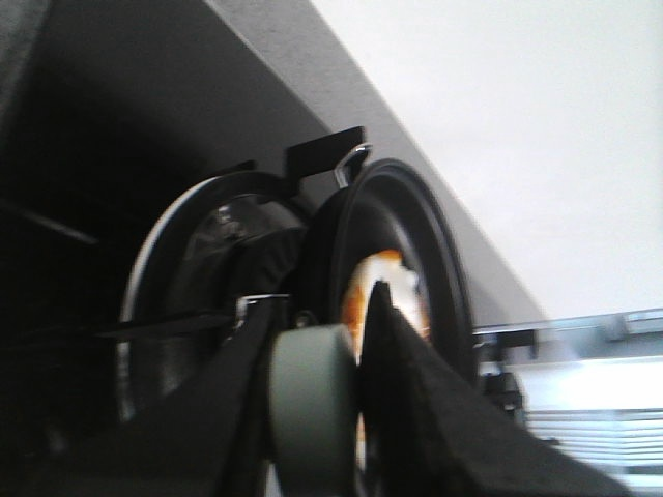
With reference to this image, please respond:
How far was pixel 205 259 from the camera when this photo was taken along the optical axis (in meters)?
0.225

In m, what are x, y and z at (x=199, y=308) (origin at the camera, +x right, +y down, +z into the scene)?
(-0.056, 0.035, 0.216)

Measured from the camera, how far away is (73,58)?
8.38 inches

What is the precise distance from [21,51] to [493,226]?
67.0 cm

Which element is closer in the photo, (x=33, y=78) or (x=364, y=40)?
(x=33, y=78)

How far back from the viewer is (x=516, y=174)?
0.622 metres

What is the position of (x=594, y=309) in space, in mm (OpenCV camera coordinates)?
(551, 176, 1078)

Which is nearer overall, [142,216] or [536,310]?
[142,216]

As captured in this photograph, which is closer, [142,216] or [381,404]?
[381,404]

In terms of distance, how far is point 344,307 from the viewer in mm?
226

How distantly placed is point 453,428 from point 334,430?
3.1 centimetres

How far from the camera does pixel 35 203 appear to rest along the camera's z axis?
18.6 cm

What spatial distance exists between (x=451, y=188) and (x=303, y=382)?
0.596 metres

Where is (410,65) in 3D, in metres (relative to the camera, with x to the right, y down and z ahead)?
(0.072, -0.146, 0.466)

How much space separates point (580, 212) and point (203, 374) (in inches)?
28.23

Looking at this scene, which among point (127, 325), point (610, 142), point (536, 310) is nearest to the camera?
point (127, 325)

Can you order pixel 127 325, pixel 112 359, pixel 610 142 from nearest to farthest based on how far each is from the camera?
pixel 127 325, pixel 112 359, pixel 610 142

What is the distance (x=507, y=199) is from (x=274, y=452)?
0.637 m

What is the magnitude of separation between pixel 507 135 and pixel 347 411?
1.667 ft

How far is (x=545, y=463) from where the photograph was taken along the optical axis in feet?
0.202

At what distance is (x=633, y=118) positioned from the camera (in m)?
0.513

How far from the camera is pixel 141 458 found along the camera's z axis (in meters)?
0.057

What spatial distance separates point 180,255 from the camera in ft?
0.697
